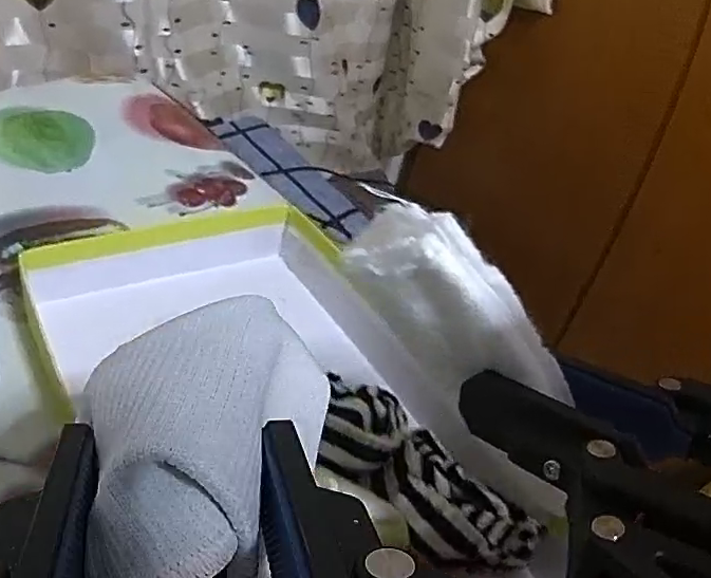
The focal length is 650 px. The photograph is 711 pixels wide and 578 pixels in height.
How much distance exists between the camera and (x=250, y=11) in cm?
73.5

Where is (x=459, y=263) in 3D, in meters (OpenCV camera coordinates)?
(0.025, -0.006, 0.157)

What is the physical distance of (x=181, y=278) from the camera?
33.0cm

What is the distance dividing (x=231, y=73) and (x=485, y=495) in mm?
668

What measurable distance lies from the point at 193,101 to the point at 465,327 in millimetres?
678

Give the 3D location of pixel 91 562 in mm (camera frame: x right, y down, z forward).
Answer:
(-38, 42, 87)

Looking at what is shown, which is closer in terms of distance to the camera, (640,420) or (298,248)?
(640,420)

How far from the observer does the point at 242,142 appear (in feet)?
2.506

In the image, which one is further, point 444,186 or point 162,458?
point 444,186

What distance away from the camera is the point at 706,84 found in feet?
2.449

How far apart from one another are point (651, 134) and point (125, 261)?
0.773 meters

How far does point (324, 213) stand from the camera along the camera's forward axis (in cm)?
73.2

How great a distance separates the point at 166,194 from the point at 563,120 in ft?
2.323

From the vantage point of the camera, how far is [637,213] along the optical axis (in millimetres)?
877

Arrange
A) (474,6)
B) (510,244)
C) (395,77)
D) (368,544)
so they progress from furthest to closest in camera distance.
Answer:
(510,244) → (395,77) → (474,6) → (368,544)

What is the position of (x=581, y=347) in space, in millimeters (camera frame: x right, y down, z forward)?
(370, 92, 1009)

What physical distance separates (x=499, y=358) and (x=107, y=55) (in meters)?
0.590

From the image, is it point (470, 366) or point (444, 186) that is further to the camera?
point (444, 186)

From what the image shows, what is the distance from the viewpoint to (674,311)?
87.2 cm

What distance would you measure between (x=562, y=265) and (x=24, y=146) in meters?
0.816

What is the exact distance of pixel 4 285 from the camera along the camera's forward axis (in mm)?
294

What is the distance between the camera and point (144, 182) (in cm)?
39.3

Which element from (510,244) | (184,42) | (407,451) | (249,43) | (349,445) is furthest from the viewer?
(510,244)
